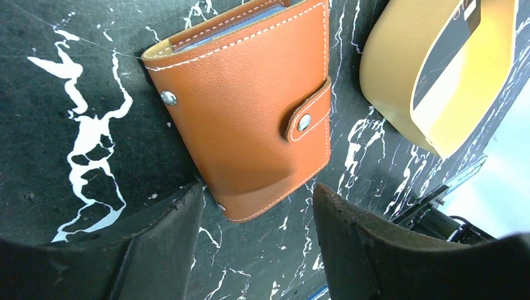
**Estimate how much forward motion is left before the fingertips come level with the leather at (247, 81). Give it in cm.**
1.0 cm

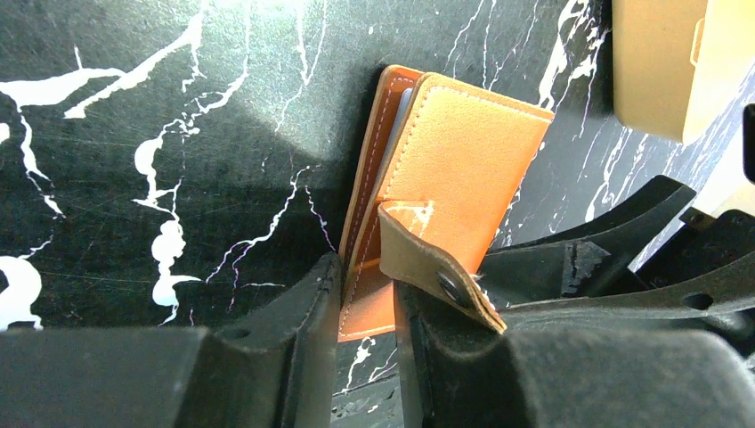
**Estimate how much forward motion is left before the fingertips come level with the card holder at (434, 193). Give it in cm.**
1.3 cm

